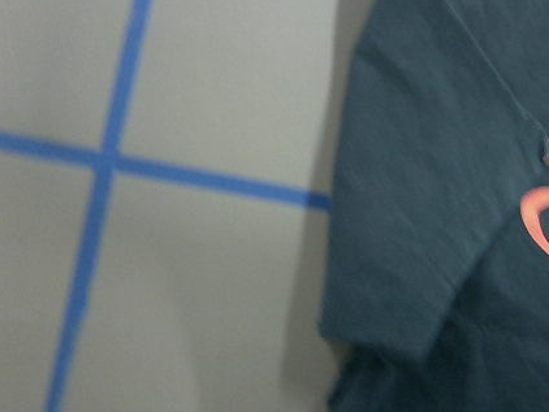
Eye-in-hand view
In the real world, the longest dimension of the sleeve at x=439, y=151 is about 21 cm.
